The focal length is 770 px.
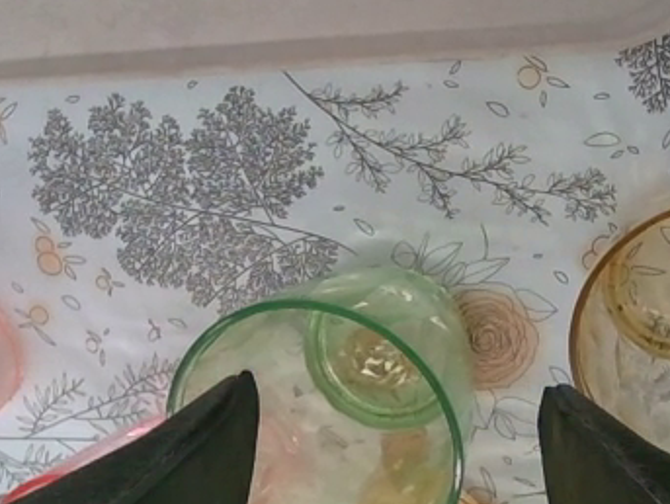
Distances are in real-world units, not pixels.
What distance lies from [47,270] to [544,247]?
0.658 feet

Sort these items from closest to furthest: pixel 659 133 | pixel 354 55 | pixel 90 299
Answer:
pixel 659 133
pixel 354 55
pixel 90 299

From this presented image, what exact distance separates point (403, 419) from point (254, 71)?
137 millimetres

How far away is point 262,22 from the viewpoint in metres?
0.273

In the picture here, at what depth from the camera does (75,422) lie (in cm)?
33.9

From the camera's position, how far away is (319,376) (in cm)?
29.3

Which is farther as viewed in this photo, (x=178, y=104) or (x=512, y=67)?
(x=178, y=104)

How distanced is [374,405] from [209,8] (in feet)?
0.507

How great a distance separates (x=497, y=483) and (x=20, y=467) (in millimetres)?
215

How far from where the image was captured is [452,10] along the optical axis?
0.252 m

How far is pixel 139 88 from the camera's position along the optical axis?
296mm

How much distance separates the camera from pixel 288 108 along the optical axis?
0.280m

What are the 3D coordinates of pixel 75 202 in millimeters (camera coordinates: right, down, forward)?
(-102, -19, 315)

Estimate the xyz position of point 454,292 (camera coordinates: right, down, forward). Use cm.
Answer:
(4.3, 1.5, 27.4)

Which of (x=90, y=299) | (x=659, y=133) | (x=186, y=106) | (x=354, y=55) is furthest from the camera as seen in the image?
(x=90, y=299)

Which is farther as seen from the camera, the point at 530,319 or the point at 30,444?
the point at 30,444

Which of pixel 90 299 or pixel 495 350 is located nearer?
pixel 495 350

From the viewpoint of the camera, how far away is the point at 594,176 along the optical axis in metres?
0.251

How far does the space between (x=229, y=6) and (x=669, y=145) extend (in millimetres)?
156

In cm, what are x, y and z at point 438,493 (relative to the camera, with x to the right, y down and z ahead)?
(2.9, 6.7, 20.8)

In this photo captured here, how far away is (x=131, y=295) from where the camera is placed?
1.038 feet

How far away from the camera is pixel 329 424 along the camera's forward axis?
0.958 feet

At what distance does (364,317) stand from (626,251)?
111 mm
